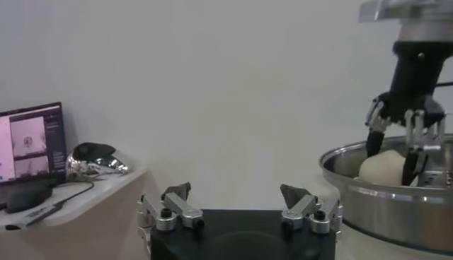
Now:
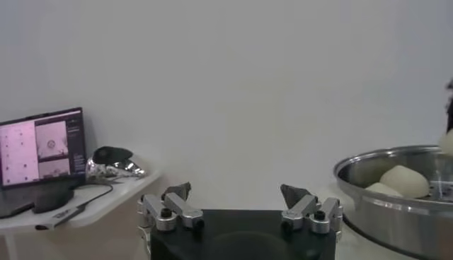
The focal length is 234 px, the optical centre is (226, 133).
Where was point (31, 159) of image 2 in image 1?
[6, 157]
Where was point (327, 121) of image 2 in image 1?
[313, 114]
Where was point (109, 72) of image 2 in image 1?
[89, 65]
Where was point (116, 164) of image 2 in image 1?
[98, 160]
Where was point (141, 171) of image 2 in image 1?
[125, 167]
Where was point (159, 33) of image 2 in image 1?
[142, 25]
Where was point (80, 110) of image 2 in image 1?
[59, 105]
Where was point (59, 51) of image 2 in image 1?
[34, 43]
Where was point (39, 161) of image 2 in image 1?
[15, 159]
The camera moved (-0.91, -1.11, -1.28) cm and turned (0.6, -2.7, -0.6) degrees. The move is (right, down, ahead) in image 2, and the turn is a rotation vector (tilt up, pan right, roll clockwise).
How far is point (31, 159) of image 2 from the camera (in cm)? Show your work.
Same point in image 1: (6, 157)
Lens distortion: small
Corrected for the turn = (6, 157) rotated by (-0.6, 2.7, 0.6) degrees = (25, 156)
Disparity in x = 25 - 31 = -6 px, too small to triangulate
Depth ≈ 83.0 cm
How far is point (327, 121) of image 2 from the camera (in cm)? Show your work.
Same point in image 1: (313, 114)
Lens distortion: small
Corrected for the turn = (313, 114) rotated by (-0.6, 2.7, 0.6) degrees = (326, 117)
Disparity in y = 117 - 121 = -4 px, too small to triangulate
Depth ≈ 70.0 cm
